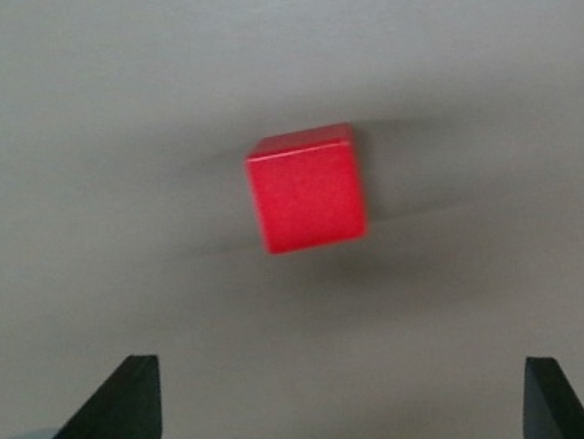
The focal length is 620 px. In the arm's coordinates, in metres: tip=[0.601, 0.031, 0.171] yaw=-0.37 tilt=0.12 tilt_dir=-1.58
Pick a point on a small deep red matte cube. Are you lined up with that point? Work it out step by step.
Small deep red matte cube: pixel (305, 177)
Going straight down, the gripper lands at: (349, 214)
Offset right in the image ~ -0.020 m
Offset up in the image ~ 0.018 m
Image right, in the arm's axes = (cos(yaw), sin(yaw)) = (cos(-0.37), sin(-0.37)) = (0.932, -0.362)
Image up, in the arm's axes = (-sin(yaw), cos(yaw)) = (0.362, 0.932)
Move = offset right * image right + offset up * image up = -0.020 * (0.932, -0.362) + 0.018 * (0.362, 0.932) = (-0.012, 0.024) m
Goal = tip + move = (0.601, 0.031) + (-0.012, 0.024) = (0.589, 0.055) m
Distance to move = sqrt((-0.012)**2 + 0.024**2) = 0.027 m
Lined up (within 0.02 m)? 0.027 >= 0.02, so no
